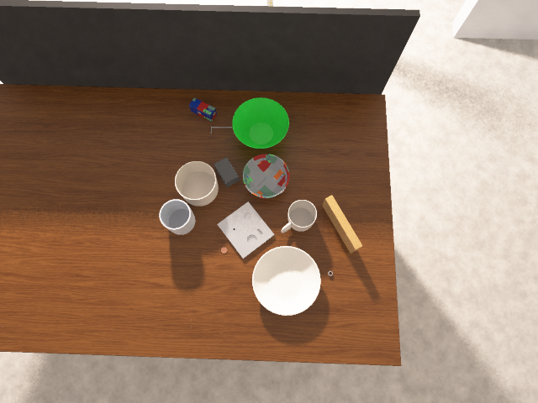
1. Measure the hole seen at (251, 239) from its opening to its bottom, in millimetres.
5 mm
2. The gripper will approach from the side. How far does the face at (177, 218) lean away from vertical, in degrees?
90°
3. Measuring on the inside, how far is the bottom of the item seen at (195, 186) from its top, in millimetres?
72 mm
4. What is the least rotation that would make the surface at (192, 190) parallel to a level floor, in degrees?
0°
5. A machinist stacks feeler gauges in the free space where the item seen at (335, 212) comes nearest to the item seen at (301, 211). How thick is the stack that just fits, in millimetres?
37 mm
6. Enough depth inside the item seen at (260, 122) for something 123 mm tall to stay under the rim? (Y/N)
N
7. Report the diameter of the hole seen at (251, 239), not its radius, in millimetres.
29 mm
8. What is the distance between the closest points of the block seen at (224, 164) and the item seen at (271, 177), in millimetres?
13 mm
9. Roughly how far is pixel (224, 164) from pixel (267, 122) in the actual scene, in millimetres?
201 mm
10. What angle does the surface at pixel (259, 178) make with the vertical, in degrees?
90°
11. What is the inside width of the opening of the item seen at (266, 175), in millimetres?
129 mm
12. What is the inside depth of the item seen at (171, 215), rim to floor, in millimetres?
80 mm
